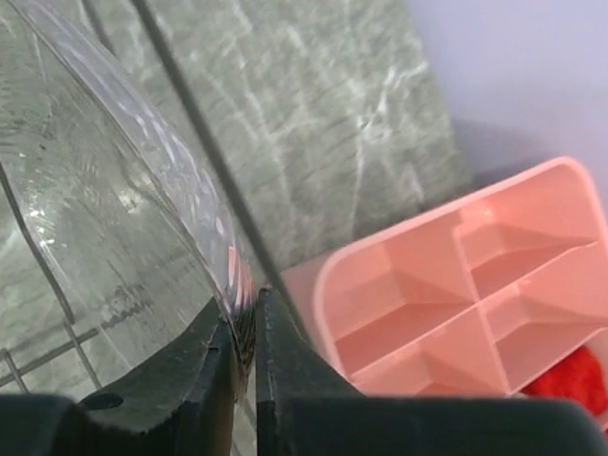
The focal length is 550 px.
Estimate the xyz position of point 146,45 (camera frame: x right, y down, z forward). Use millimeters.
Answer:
(-94, -109, 323)

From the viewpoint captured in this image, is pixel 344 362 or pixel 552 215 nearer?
pixel 344 362

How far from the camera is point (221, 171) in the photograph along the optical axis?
1.104ft

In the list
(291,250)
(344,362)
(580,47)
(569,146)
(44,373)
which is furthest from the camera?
(569,146)

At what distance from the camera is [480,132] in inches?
18.19

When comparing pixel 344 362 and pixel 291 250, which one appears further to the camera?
pixel 291 250

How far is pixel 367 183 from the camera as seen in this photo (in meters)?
0.393

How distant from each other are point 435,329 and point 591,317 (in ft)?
0.514

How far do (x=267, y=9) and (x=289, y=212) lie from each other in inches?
5.46

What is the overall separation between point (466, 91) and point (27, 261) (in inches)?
13.98

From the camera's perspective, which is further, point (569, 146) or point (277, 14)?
point (569, 146)

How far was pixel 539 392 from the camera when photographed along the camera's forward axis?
36.7 centimetres

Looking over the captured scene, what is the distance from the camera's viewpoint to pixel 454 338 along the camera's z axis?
14.20 inches

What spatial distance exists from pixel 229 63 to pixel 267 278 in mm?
138

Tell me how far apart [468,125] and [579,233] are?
0.422 ft

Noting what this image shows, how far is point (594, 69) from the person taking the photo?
1.251ft

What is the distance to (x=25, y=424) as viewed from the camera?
0.032 meters

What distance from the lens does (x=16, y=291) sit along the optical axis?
0.268 m

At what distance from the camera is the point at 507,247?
43.9 cm

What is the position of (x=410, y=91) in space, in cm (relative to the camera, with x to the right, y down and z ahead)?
(8.1, -10.4, 42.8)

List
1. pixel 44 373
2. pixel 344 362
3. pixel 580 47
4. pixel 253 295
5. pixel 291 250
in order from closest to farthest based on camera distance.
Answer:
pixel 253 295 → pixel 44 373 → pixel 344 362 → pixel 291 250 → pixel 580 47

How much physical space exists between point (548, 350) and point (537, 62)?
204 mm

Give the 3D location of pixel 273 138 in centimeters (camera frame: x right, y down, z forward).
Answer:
(-2.1, -5.8, 35.9)
